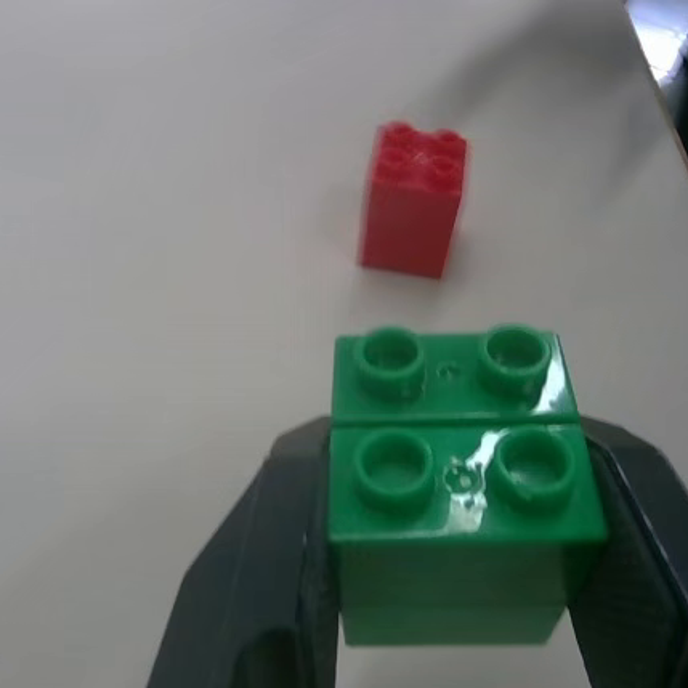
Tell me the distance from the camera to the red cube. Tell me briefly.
Somewhere near 20.3 cm.

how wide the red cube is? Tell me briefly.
Somewhere near 3.0 cm.

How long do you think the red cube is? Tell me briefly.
Roughly 4.7 cm.

